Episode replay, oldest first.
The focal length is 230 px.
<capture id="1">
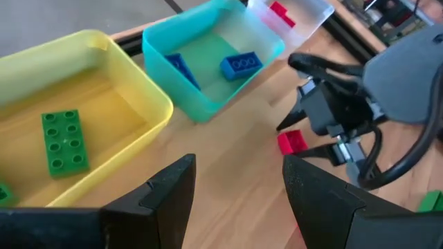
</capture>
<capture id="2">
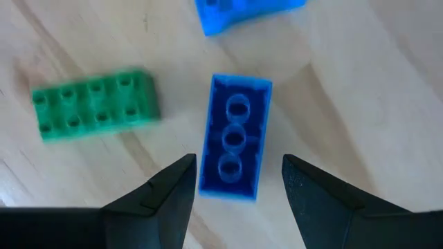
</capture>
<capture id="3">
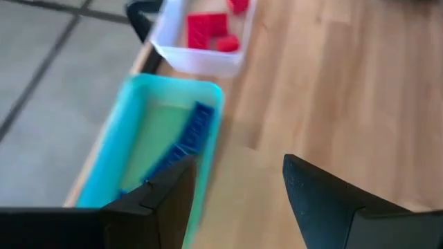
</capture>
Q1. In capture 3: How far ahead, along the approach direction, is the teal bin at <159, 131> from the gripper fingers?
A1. 202 mm.

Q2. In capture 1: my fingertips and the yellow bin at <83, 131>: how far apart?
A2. 210 mm.

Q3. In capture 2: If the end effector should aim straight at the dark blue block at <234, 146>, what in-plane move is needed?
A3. 4 mm left, 6 mm up.

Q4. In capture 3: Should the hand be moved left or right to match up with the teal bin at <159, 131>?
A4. Left.

